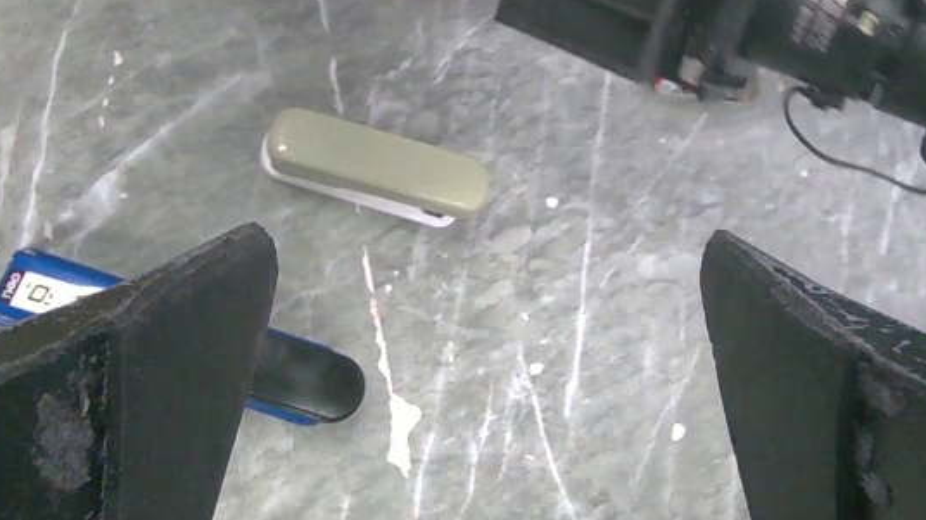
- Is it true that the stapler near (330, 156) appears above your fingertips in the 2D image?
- Yes.
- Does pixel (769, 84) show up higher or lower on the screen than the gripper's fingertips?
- Pixel (769, 84) is higher in the shot.
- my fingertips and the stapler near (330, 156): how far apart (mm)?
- The stapler near (330, 156) lies roughly 206 mm from the fingertips.
